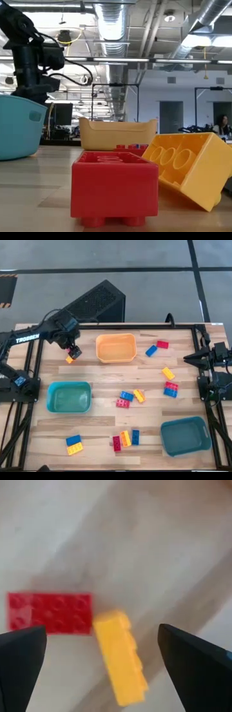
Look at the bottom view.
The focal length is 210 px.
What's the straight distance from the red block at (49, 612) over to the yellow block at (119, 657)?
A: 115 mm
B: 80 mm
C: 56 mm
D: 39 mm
C: 56 mm
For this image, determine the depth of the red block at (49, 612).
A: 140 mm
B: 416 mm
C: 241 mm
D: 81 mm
A: 140 mm
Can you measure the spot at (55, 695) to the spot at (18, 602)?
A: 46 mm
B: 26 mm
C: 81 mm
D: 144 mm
C: 81 mm
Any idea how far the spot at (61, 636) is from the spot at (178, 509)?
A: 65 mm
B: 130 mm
B: 130 mm
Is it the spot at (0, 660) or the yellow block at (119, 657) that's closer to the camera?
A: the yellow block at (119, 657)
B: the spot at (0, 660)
B: the spot at (0, 660)
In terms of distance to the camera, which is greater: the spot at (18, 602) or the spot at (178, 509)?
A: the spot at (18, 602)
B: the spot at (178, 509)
B: the spot at (178, 509)
